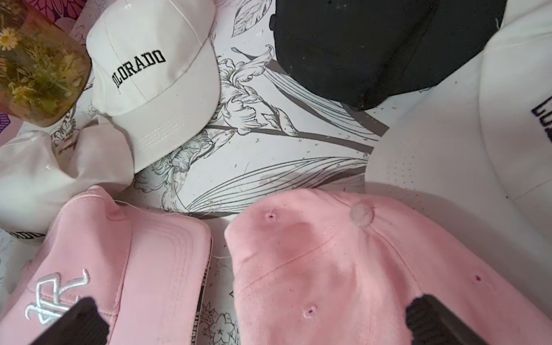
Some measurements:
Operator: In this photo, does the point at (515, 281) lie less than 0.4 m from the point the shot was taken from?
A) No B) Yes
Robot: B
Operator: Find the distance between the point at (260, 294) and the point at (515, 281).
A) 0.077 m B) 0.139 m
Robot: B
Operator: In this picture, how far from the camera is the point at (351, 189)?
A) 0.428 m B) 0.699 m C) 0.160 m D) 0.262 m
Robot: D
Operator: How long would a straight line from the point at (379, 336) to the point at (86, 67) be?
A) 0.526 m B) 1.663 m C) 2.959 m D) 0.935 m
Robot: A
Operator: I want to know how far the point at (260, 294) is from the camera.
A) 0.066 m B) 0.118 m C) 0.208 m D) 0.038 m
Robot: C
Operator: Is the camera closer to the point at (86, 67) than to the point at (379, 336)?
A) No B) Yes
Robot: A
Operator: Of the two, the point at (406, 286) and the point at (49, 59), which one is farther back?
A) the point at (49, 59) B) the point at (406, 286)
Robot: A
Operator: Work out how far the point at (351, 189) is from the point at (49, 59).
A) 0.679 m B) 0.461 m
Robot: B
